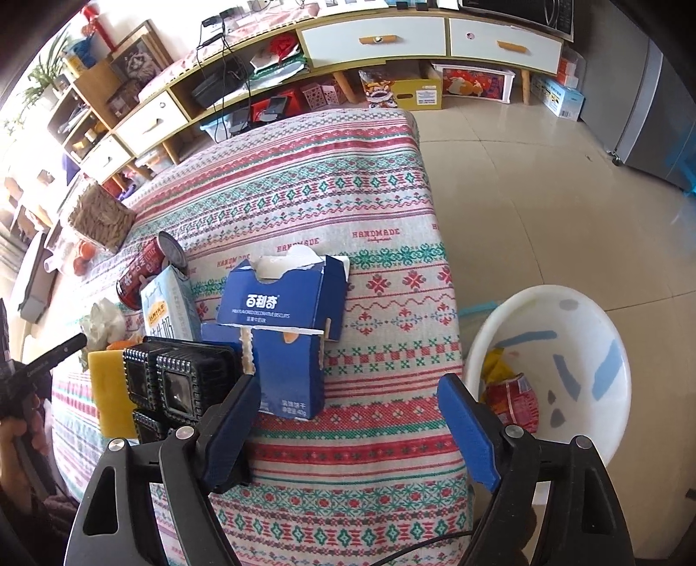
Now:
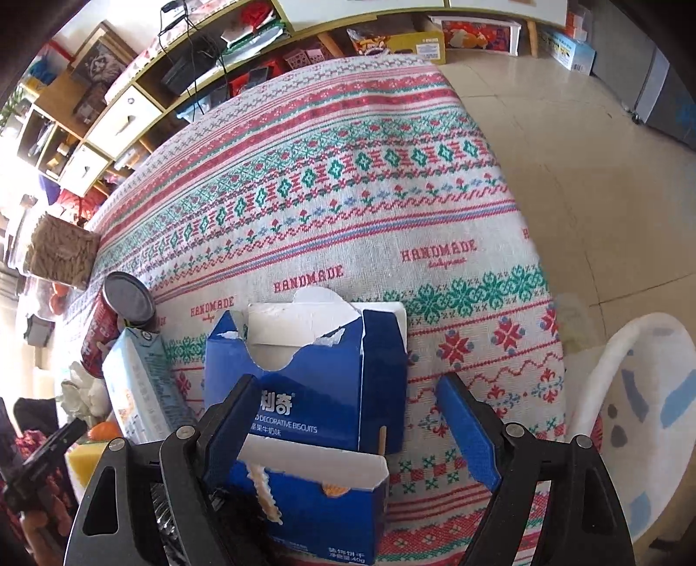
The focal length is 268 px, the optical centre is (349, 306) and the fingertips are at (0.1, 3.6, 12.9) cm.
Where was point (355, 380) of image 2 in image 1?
[316, 288]
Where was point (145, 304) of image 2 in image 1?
[181, 259]
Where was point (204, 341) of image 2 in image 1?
[225, 281]
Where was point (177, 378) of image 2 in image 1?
[197, 306]
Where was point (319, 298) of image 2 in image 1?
[302, 253]
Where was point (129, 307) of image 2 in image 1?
[172, 255]
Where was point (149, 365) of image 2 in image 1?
[182, 289]
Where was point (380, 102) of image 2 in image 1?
[359, 146]
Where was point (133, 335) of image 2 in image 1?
[174, 270]
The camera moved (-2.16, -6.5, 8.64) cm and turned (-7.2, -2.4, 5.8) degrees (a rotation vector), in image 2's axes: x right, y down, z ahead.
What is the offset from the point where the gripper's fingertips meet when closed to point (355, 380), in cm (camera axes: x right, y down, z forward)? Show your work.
In image 1: (316, 288)
Lens distortion: small
Without the rotation = (316, 288) rotated by (7.2, 2.4, -5.8) degrees = (324, 257)
Shift in y = 257 - 380 = -123 px
Pixels from centre = 257 - 306 = -49 px
Depth = (focal length · move down - pixels from centre · move ahead) / shift = (268 · (-6.5) - (-49) · 8.64) / (-123) = (-1742 - (-423.36)) / (-123) = -1318.64 / (-123) = 10.7 cm
Right of the camera = (x - centre x) · depth / focal length = (355 - 349) · 10.7 / 268 = 0.2 cm
Down from the camera = (y - centre y) · depth / focal length = (380 - 306) · 10.7 / 268 = 3.0 cm
From the fingertips = (right, down, depth) - fingertips = (0.2, 3.0, 10.7) - (0.1, 3.6, 12.9) = (0.1, -0.6, -2.2) cm
Between the fingers? maybe
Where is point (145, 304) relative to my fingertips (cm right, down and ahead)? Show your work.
In image 1: (181, 259)
Lens distortion: too large to triangulate
Depth ≈ 16.7 cm
Right of the camera ≈ -16.1 cm
Down from the camera ≈ -0.2 cm
From the fingertips = (right, down, depth) - fingertips = (-16.1, -0.2, 16.7) - (0.1, 3.6, 12.9) = (-16.2, -3.8, 3.8) cm
Between the fingers? no
